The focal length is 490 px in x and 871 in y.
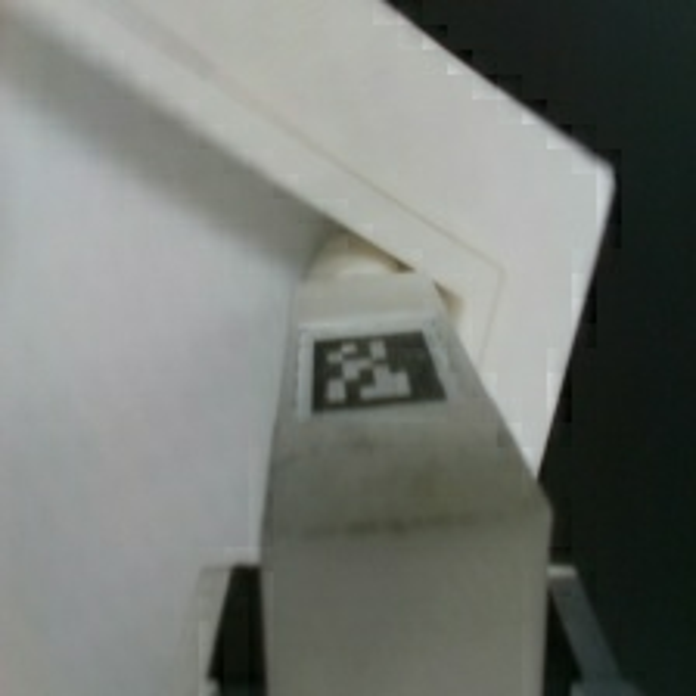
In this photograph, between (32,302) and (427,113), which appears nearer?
(427,113)

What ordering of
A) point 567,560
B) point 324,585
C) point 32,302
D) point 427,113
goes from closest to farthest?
point 324,585
point 427,113
point 32,302
point 567,560

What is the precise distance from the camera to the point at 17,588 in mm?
146

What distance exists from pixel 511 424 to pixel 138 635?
0.382ft

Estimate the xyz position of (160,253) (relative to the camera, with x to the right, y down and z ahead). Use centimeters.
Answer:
(-5.2, -1.4, 13.3)

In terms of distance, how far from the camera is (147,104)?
126mm

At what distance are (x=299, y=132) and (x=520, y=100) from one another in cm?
6.7

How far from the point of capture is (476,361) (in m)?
0.119

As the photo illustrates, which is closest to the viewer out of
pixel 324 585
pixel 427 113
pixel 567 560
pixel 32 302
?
pixel 324 585

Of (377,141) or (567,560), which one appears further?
(567,560)

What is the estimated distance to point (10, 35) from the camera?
0.396 ft

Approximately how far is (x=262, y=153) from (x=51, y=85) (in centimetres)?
6.0

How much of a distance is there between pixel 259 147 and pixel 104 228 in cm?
5.3

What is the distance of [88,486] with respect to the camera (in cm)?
14.3

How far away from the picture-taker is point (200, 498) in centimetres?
14.6

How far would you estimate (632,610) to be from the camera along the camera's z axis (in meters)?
0.169

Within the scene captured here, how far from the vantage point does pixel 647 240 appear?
0.147 m

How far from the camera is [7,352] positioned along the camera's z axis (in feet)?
0.440

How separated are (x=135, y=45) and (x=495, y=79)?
0.091m

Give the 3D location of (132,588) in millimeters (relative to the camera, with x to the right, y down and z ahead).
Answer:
(-67, 42, 149)

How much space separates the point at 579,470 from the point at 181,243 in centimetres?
12.7

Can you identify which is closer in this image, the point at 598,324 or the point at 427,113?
the point at 427,113

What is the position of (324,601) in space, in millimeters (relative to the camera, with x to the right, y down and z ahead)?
(-4, 18, 60)
